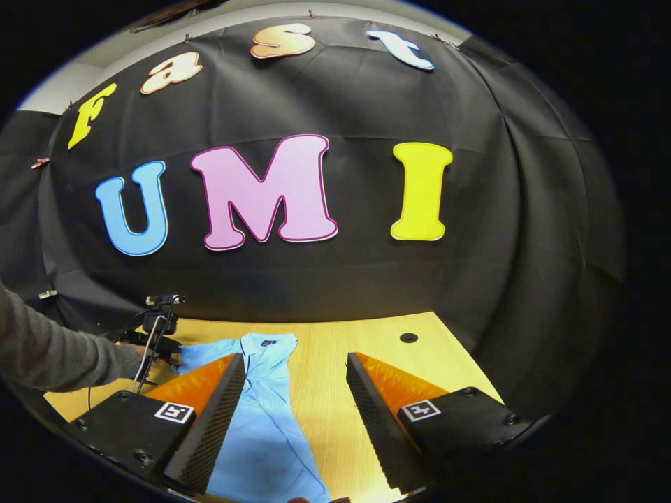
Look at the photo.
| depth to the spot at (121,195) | 0.429 meters |
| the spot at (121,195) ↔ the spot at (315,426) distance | 0.847 meters |
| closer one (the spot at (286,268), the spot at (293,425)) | the spot at (293,425) |
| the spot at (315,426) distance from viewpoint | 0.279 meters |
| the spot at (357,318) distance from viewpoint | 0.708 meters |
